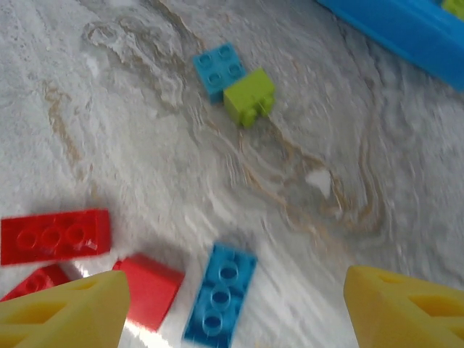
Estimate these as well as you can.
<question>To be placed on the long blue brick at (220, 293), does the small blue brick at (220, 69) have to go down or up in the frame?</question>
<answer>down</answer>
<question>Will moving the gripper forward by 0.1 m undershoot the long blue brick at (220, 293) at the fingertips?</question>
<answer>Nope.</answer>
